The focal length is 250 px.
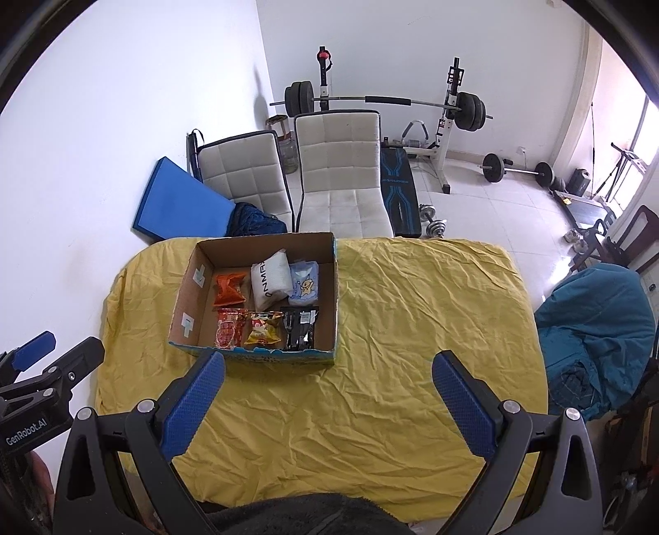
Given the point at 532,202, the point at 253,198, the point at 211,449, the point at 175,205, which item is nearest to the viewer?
the point at 211,449

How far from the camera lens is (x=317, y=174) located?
110.1 cm

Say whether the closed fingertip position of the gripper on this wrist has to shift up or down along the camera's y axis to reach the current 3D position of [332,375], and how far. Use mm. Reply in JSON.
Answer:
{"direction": "down", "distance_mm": 147}

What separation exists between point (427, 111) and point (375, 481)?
2084 mm

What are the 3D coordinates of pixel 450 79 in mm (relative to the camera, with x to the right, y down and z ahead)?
(783, -1288, 1142)

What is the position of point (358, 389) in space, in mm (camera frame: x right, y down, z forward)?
(52, 207, 428)

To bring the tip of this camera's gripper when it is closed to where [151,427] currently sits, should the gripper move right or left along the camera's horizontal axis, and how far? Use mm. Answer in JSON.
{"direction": "left", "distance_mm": 61}

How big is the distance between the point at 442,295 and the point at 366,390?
0.267m

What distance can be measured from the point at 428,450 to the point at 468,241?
0.521 meters

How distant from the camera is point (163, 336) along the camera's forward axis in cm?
48.5

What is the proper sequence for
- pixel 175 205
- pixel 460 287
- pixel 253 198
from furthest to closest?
pixel 253 198, pixel 175 205, pixel 460 287

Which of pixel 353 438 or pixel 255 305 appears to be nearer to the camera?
pixel 353 438

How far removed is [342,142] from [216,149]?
1.729ft

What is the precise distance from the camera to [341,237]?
3.329ft

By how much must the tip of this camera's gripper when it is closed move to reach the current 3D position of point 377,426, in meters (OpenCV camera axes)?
(0.082, 0.230, 0.259)

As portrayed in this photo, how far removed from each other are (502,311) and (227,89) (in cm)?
148.0

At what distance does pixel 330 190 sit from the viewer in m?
1.165

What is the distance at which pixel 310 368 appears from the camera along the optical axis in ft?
1.489

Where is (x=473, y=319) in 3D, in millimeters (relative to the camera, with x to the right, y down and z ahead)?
(319, 97, 497)

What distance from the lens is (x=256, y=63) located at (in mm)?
1193

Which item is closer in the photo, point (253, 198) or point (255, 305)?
point (255, 305)

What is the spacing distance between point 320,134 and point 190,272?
791 mm

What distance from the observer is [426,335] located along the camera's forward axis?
0.482m

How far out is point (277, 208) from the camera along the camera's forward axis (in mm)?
1084

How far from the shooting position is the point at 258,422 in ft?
1.297

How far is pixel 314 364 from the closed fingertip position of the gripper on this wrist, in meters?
0.354
